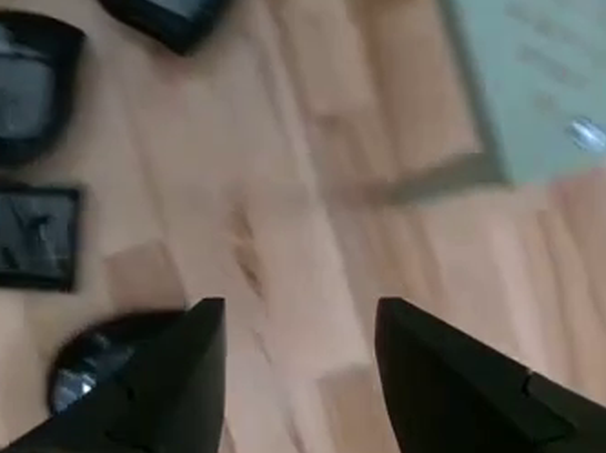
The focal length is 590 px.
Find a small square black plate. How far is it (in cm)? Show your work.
Location: (26, 217)
Edge pixels: (19, 289), (26, 187)
Size in the image = √((26 − 19)² + (289 − 187)²) = 102 px
Physical size ≈ 5.7 cm
Depth = focal length × physical size ÷ size in the image = 590 × 5.7 ÷ 102 = 33.0 cm
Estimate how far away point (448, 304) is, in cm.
34.0
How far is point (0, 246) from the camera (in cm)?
32.8
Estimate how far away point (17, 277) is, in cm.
32.8
